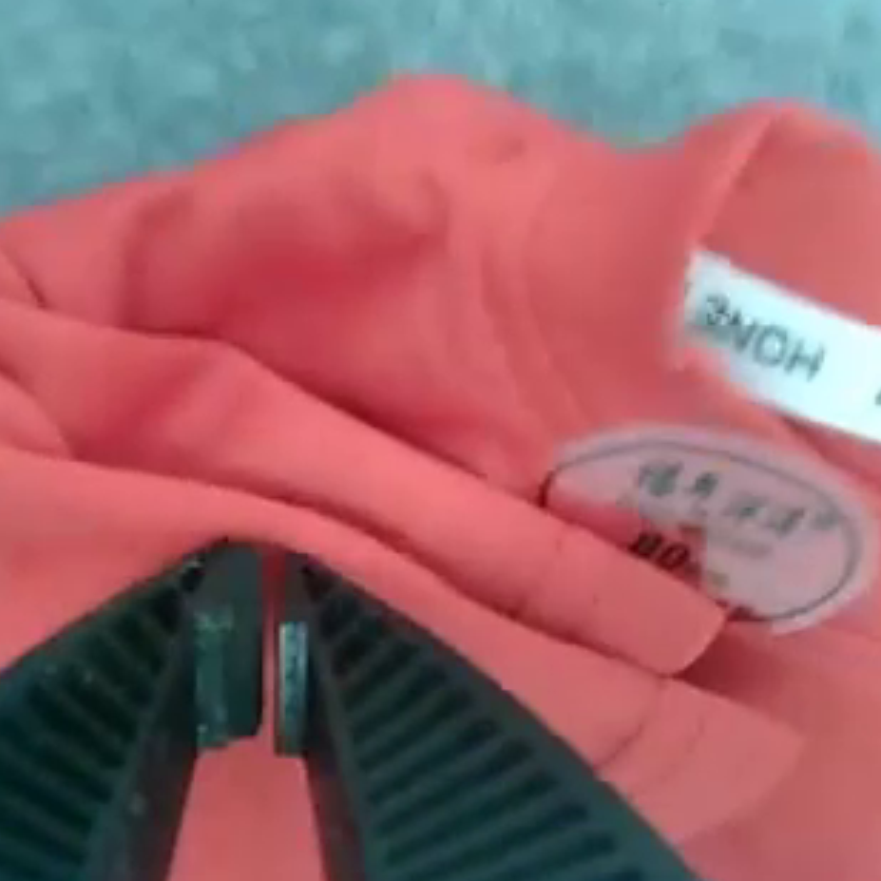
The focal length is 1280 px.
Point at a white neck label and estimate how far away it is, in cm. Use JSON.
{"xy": [853, 377], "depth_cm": 13.2}
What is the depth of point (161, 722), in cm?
10.7
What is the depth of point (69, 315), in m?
0.12
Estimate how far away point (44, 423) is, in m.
0.13
